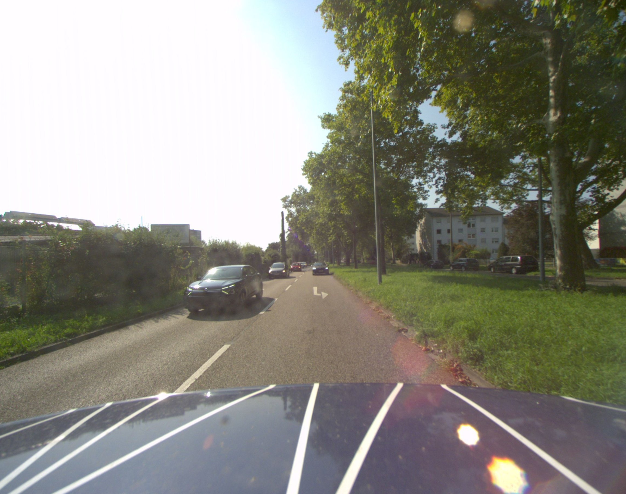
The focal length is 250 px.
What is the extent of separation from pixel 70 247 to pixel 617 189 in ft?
124

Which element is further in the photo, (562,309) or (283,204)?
(283,204)

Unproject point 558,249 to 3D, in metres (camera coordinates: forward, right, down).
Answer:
(7.92, 8.01, 0.09)

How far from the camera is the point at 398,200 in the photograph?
779 inches

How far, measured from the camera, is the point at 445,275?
53.5ft

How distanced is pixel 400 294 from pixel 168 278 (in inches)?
416

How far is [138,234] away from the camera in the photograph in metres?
10.7

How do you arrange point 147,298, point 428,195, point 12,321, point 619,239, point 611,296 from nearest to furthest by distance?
point 12,321 → point 611,296 → point 147,298 → point 428,195 → point 619,239

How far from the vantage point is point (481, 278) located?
13245mm

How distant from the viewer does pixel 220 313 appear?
8438 mm

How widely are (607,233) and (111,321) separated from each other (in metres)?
43.5

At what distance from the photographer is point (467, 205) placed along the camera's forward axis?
29.7 m

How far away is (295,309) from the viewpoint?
28.6 feet

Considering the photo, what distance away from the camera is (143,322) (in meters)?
7.37

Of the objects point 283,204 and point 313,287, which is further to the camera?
point 283,204

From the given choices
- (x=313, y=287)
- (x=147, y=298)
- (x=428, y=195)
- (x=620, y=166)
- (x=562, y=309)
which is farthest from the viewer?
(x=620, y=166)

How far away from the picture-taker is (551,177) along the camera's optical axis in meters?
8.26

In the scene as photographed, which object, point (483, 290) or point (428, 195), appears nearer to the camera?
point (483, 290)

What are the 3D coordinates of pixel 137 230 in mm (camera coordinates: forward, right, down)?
(10267, -7126, -644)

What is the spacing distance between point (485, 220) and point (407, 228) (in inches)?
858

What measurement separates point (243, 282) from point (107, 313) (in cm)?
428

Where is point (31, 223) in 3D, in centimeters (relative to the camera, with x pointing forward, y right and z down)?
(4928, -5438, -439)

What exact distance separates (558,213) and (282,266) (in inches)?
845
